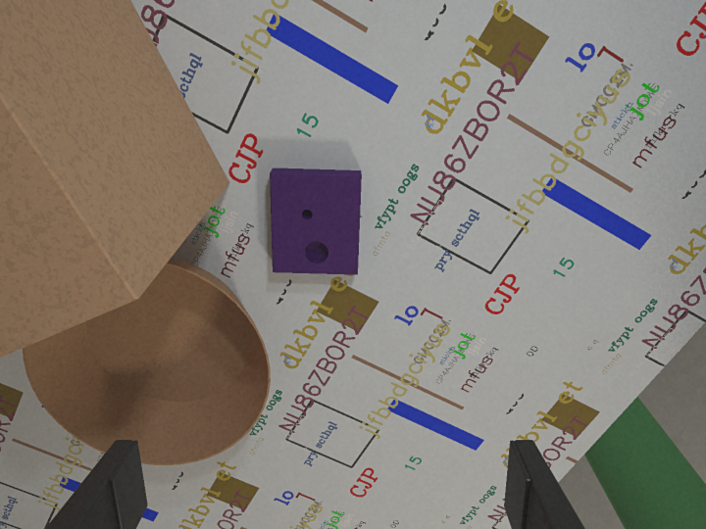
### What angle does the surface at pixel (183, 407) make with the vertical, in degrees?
25°

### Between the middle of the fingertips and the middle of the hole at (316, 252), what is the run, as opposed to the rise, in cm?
2.8 cm

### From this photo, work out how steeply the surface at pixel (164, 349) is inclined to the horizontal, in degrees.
0°

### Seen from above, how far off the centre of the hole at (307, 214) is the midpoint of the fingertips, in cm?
1.9 cm

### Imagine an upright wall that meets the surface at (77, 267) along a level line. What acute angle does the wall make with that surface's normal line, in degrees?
0°

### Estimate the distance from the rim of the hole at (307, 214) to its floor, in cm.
0.8 cm

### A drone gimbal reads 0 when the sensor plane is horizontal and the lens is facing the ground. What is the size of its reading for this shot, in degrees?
23°

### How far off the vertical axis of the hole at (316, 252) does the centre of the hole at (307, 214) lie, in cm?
2.5 cm

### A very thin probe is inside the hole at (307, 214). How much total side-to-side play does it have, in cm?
0.6 cm

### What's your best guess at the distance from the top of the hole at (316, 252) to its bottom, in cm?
0.6 cm

